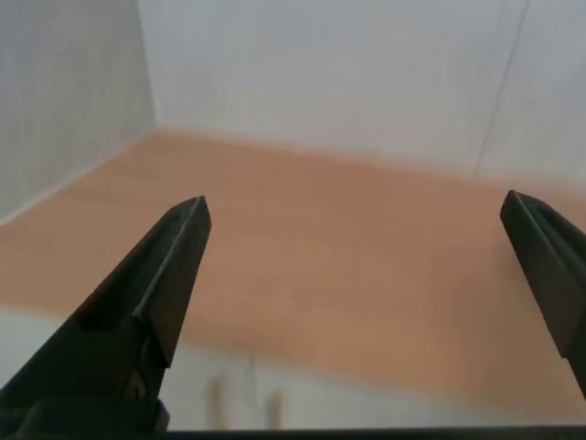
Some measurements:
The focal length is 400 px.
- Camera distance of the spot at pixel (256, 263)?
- approx. 582 mm
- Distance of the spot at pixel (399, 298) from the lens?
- approx. 530 mm
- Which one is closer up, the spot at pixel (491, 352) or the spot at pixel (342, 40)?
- the spot at pixel (491, 352)
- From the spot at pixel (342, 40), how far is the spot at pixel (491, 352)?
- approx. 660 mm
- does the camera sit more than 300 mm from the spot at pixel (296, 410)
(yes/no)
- yes
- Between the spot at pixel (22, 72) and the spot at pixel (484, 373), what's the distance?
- approx. 820 mm
